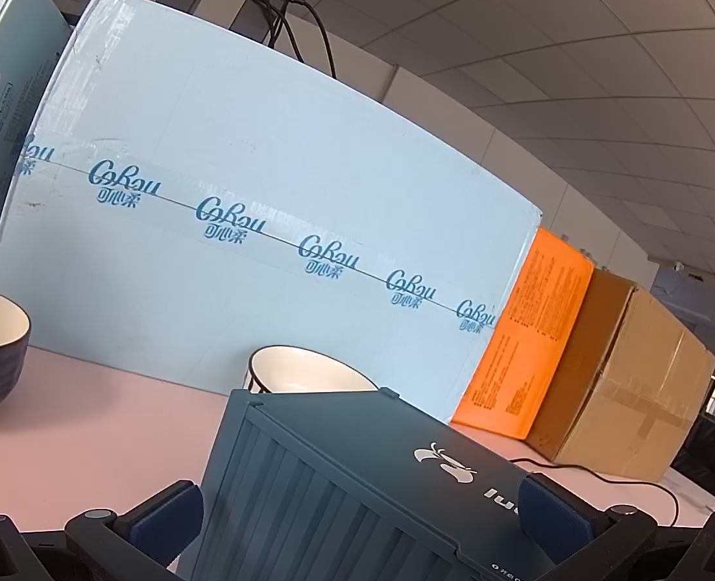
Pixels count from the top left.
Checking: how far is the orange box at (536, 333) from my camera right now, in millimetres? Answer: 659 mm
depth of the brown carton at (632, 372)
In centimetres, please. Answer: 64.8 cm
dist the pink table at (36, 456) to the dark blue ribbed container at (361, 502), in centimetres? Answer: 19.5 cm
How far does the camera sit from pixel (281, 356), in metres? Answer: 0.403 m
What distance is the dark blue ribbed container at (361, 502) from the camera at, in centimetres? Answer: 12.3 cm
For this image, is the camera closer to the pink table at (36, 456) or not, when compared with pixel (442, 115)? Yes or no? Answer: yes
